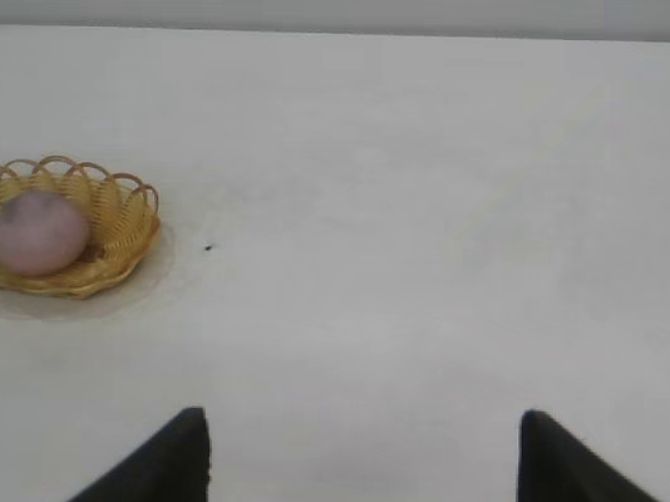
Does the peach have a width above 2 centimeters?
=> Yes.
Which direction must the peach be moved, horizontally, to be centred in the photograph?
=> Right.
